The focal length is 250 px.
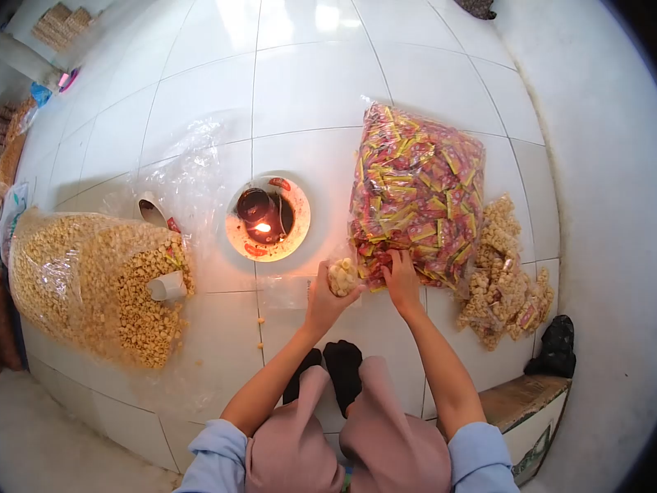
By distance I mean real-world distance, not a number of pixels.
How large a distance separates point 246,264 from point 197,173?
0.887ft

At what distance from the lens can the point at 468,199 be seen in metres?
0.485

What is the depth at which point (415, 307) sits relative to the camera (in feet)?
1.411

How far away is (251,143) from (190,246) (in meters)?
0.312

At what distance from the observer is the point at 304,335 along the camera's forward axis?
0.378 m

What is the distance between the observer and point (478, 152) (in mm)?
490

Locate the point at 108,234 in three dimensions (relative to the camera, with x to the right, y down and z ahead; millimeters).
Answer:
(-552, -37, 455)

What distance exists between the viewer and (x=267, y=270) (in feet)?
1.818

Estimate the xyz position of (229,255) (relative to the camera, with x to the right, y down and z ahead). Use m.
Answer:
(-0.233, 0.021, 0.562)

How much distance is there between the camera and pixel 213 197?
572 mm

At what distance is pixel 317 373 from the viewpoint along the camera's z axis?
343 millimetres

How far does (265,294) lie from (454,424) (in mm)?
461

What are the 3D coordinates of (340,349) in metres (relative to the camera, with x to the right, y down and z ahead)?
(0.030, 0.235, 0.543)

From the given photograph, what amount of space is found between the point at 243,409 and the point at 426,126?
63.0 cm

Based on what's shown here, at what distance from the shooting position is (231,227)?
552mm

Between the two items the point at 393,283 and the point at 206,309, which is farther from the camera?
the point at 206,309

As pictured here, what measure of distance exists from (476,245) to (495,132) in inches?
17.71

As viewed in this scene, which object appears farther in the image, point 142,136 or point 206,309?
point 142,136

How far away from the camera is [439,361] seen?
32.6cm

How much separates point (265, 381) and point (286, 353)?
55mm

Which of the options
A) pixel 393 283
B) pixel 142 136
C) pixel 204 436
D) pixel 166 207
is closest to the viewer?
pixel 204 436

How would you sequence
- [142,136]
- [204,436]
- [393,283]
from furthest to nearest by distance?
1. [142,136]
2. [393,283]
3. [204,436]

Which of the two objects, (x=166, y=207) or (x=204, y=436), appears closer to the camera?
(x=204, y=436)
